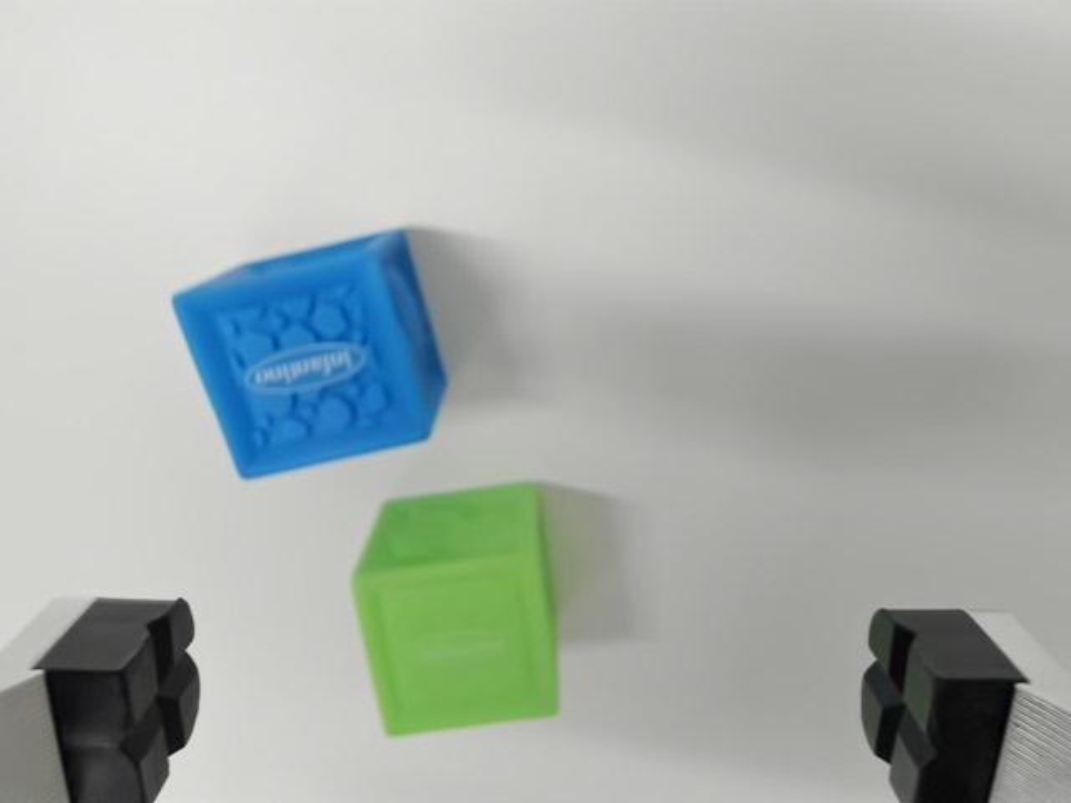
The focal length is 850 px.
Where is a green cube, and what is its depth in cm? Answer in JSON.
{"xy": [456, 611], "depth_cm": 24.6}
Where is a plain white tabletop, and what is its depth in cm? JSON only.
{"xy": [804, 253], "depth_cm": 26.8}
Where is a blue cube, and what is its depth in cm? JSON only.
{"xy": [315, 355], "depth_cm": 22.4}
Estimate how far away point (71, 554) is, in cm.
29.6
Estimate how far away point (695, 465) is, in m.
0.29
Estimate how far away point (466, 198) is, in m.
0.26
